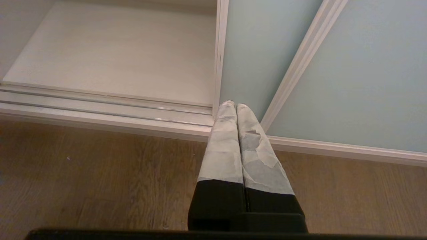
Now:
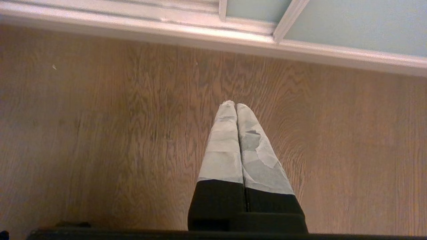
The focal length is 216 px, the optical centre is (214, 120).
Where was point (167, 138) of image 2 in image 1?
[164, 225]
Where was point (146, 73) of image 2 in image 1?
[149, 162]
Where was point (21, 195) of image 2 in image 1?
out of view
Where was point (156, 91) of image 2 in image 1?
[156, 179]
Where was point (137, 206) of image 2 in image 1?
out of view
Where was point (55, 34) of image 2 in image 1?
[75, 130]
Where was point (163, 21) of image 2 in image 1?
[167, 121]
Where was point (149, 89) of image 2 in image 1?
[150, 177]
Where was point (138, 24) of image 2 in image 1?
[146, 123]
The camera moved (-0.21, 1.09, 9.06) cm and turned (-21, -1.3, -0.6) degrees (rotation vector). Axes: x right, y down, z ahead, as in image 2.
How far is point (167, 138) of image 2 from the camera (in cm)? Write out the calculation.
Match in image 1: (164, 225)
Lens distortion: small
Corrected for the turn = (164, 225) rotated by (21, 1.3, 0.6) degrees = (173, 138)
Parallax in x = 173 - 167 = 6 px, too small to triangulate
Depth by eye: about 58.7 cm
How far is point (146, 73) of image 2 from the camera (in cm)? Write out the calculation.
Match in image 1: (149, 162)
Lens distortion: small
Corrected for the turn = (149, 162) rotated by (21, 1.3, 0.6) degrees = (155, 81)
Parallax in x = 155 - 146 = 9 px, too small to triangulate
Depth by eye: about 60.0 cm
